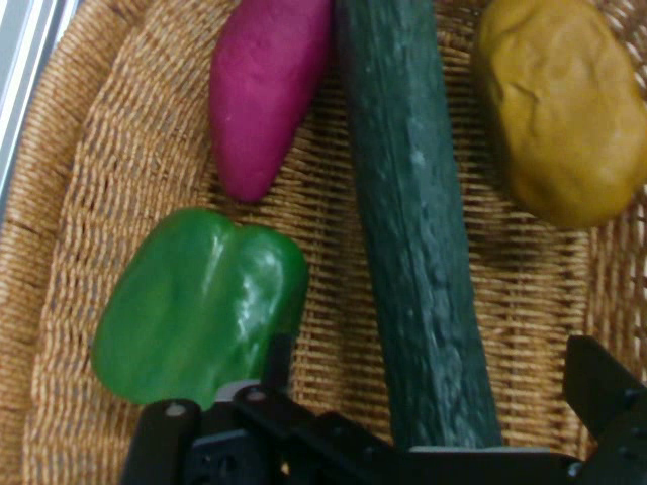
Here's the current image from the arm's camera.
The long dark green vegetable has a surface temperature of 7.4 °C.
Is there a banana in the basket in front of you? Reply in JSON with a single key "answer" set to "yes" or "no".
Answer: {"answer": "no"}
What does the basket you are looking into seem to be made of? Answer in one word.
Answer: Wicker
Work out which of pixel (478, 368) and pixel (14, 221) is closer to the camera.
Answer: pixel (478, 368)
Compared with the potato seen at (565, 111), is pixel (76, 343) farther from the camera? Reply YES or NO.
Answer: YES
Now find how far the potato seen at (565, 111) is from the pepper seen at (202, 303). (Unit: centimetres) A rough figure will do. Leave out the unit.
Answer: 15
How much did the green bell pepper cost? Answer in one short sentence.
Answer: I can't tell what the green bell pepper cost from the photo.
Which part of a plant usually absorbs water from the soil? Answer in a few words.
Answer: The roots
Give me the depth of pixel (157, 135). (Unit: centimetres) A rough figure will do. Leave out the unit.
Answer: 28
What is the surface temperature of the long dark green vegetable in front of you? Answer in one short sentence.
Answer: Its surface temperature is 7.4 °C.
